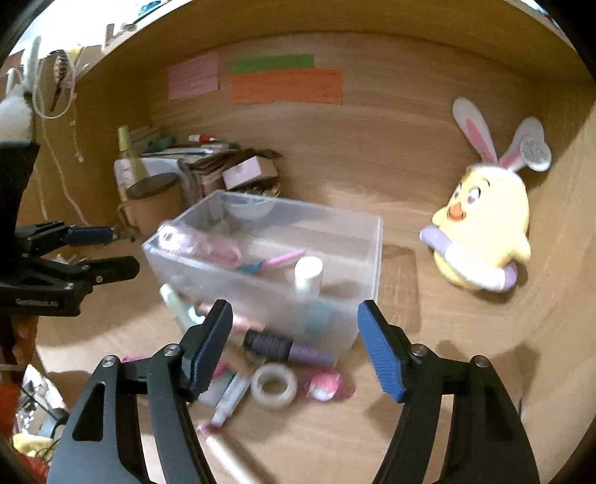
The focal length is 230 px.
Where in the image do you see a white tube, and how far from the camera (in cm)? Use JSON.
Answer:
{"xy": [308, 277], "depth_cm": 23.3}

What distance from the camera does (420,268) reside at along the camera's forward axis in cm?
31.1

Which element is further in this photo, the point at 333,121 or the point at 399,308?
the point at 333,121

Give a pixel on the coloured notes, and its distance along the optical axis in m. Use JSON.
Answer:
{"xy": [287, 85], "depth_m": 0.319}

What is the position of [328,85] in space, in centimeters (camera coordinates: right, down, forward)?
(5.5, -25.9, 29.9)

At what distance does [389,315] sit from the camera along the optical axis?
24.6cm

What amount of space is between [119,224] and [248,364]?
0.47 m

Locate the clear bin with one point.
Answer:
[282, 256]

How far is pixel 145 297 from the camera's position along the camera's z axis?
10.43 inches

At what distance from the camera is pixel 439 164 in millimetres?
304

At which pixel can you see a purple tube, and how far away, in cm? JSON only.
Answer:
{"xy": [294, 350], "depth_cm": 19.4}

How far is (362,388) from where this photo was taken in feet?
0.59

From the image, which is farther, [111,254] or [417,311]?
[111,254]

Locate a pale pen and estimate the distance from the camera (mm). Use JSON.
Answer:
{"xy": [233, 400], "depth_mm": 160}

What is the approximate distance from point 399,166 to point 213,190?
1.054 feet

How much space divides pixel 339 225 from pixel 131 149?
1.227ft

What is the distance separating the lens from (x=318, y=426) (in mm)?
151

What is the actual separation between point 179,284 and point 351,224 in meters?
0.24

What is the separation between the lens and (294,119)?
1.156 ft

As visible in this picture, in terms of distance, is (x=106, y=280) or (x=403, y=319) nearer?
(x=106, y=280)

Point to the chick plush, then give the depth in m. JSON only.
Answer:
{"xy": [487, 231], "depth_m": 0.197}

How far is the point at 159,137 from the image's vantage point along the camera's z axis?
43.4 centimetres

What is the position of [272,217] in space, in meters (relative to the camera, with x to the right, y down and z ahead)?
(-0.032, -0.045, 0.341)
